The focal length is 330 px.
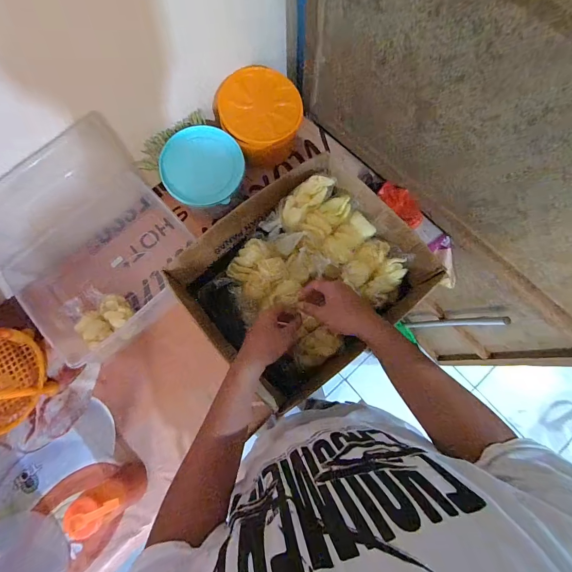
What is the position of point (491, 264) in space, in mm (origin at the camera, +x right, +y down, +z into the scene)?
(469, -50, 755)

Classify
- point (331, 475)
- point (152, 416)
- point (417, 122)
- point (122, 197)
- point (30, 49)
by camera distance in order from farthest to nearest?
point (122, 197), point (152, 416), point (417, 122), point (30, 49), point (331, 475)

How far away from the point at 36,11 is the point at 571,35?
739 mm

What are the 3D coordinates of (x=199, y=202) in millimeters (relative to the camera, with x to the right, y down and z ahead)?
(-199, -191, 741)

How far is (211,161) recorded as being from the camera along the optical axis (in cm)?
74.9

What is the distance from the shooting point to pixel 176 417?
73.4 cm

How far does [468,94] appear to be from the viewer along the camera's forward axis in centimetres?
53.6

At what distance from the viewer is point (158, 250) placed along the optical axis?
0.829 m

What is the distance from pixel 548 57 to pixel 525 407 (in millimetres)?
1549

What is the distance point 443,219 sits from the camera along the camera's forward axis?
2.523 ft

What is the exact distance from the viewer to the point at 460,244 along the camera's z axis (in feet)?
2.570

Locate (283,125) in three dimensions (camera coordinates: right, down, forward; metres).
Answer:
(-0.007, -0.373, 0.751)

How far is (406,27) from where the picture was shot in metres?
0.535

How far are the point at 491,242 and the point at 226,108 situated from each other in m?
0.660

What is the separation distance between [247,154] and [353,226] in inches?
12.55

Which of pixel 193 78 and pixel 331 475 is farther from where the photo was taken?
pixel 193 78

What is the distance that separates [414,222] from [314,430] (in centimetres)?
53.6

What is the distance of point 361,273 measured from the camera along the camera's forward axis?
0.615 m

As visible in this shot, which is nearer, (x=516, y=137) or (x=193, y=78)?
(x=516, y=137)

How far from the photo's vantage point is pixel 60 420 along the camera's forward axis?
2.401ft

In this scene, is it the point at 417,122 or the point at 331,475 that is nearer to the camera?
the point at 331,475

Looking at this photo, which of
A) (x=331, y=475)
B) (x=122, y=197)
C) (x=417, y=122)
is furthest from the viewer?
(x=122, y=197)

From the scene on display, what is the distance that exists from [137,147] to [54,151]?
168mm
